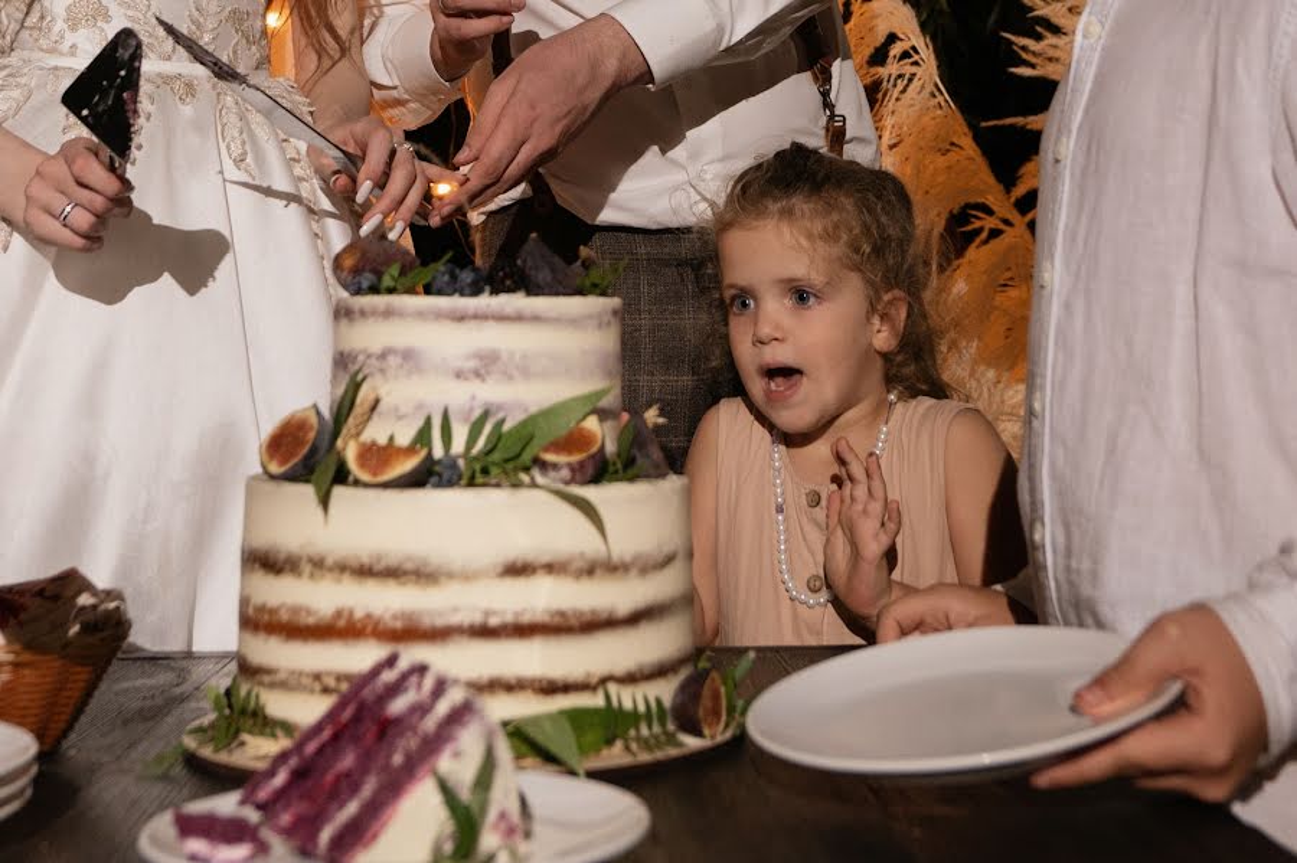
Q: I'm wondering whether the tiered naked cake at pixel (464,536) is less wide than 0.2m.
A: No.
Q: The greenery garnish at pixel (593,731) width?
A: 0.05m.
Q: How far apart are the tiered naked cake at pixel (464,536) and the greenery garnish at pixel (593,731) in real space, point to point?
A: 0.13m.
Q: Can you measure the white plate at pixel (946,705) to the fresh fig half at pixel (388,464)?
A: 0.33m.
